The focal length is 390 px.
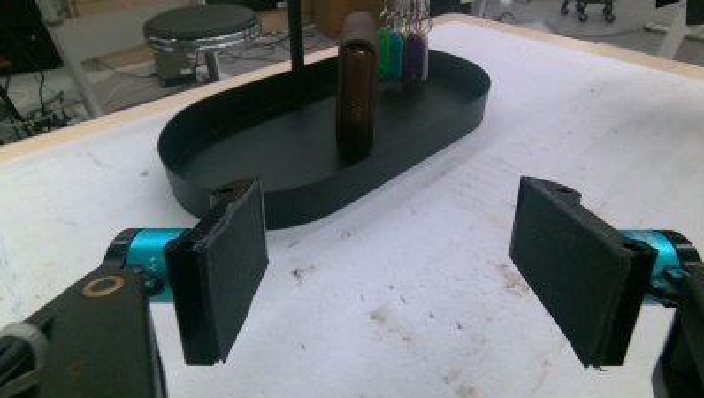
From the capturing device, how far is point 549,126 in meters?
0.335

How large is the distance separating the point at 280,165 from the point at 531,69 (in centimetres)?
32.4

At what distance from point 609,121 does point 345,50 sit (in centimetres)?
25.9

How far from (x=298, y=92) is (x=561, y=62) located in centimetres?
32.5

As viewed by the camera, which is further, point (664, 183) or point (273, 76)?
point (273, 76)

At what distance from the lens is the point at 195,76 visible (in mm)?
1993

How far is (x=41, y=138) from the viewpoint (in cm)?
32.7

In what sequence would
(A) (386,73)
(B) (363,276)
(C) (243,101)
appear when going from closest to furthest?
(B) (363,276) → (C) (243,101) → (A) (386,73)

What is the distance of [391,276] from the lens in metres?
0.208

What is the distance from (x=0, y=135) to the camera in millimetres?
1229

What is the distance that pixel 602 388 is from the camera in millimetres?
160

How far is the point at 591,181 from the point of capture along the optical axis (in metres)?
0.273

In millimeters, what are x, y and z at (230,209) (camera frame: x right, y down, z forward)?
(-28, 2, 88)

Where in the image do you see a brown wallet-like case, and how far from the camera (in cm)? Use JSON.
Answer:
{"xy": [356, 84], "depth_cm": 25.1}

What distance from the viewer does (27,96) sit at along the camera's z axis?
74.64 inches

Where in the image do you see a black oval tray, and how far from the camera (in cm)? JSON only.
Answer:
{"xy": [246, 163], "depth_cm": 29.2}

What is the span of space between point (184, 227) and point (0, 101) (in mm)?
1455

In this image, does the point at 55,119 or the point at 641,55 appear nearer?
the point at 641,55

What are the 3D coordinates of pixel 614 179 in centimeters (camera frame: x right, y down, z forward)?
(19.0, -1.4, 27.4)
